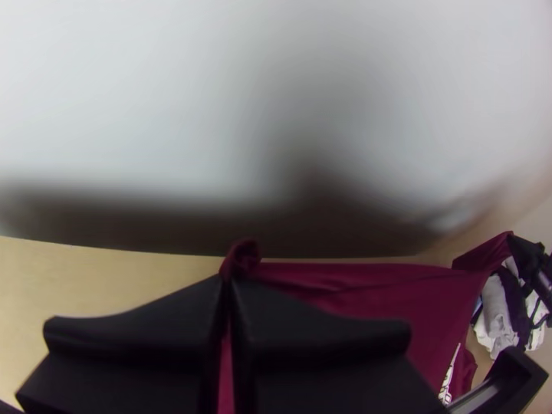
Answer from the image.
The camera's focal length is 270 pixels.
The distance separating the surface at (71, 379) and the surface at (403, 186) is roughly 488 millimeters.
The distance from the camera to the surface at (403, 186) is 433 millimeters.
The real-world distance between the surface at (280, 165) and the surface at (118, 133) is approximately 194 millimeters.
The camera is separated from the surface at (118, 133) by 227 millimeters.
